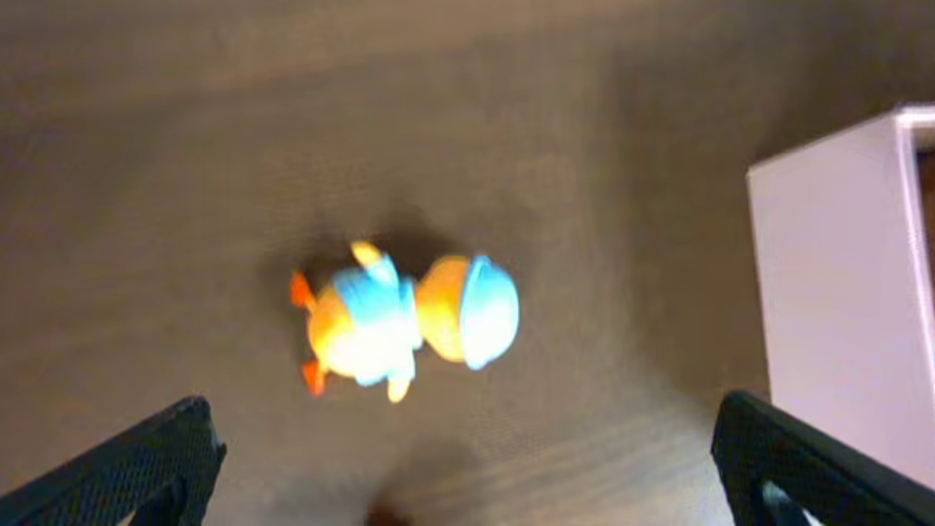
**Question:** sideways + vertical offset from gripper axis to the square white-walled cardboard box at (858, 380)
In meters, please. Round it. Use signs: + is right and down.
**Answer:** 0.17, 0.08

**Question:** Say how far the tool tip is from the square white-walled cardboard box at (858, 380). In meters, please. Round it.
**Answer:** 0.22

